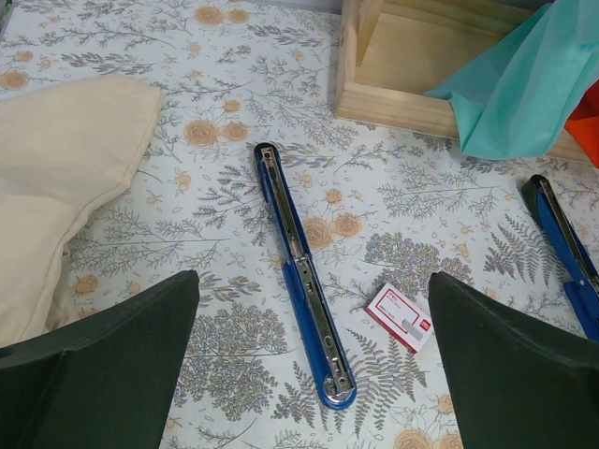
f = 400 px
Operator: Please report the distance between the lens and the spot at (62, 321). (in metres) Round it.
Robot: approximately 0.37 m
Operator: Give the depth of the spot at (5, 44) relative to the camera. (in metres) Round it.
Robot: approximately 0.50 m
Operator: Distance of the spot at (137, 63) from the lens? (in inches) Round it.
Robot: approximately 20 in
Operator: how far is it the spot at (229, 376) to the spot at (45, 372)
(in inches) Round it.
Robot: approximately 13 in
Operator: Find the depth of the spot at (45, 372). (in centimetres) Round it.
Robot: approximately 7 cm
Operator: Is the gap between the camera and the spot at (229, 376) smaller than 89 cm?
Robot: yes
